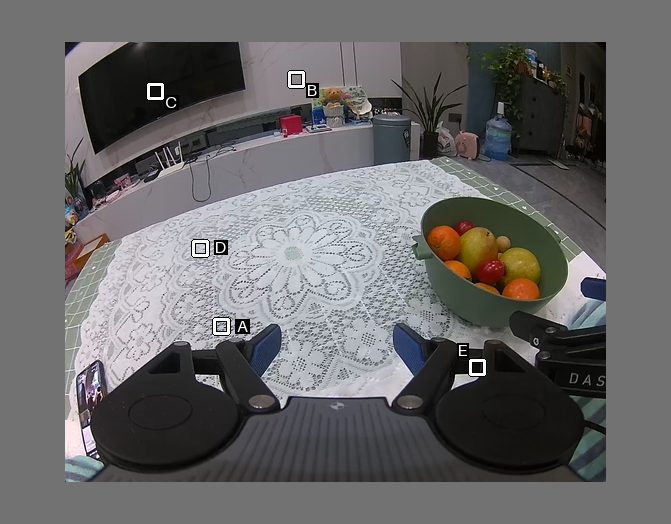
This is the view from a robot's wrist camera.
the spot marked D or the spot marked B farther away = spot marked B
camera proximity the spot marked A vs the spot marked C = spot marked A
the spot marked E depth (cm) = 8.4
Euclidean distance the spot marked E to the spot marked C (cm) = 192.0
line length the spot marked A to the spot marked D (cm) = 20.3
